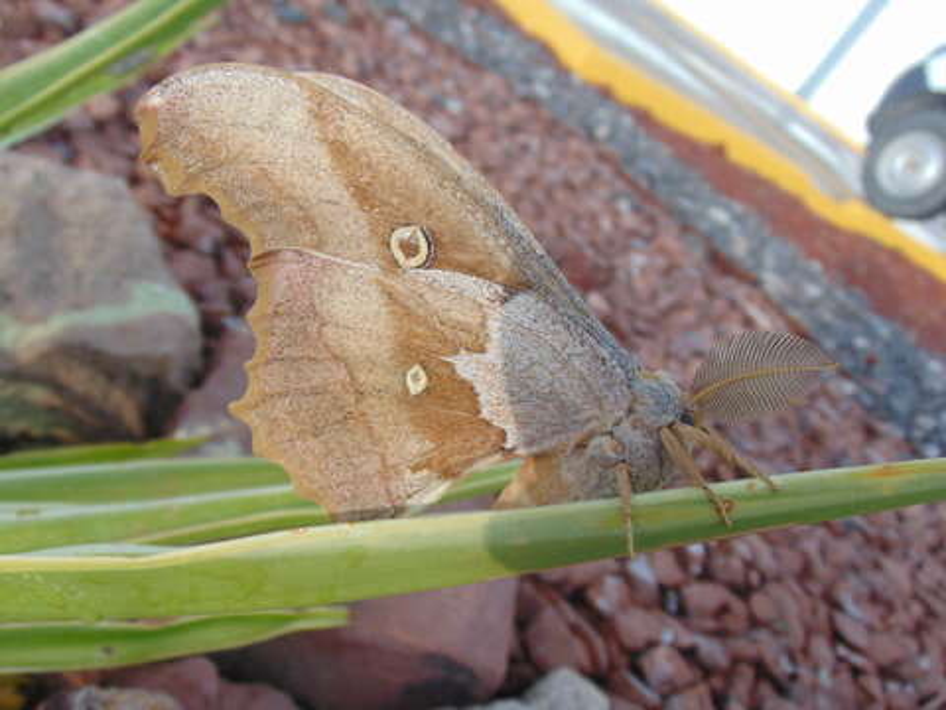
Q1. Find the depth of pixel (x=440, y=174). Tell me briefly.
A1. Estimated at 13.0 cm.

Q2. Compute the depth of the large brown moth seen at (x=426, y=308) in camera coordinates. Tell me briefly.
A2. It's 13.8 cm away.

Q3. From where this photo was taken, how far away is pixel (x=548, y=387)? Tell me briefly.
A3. 14.1 cm from the camera.

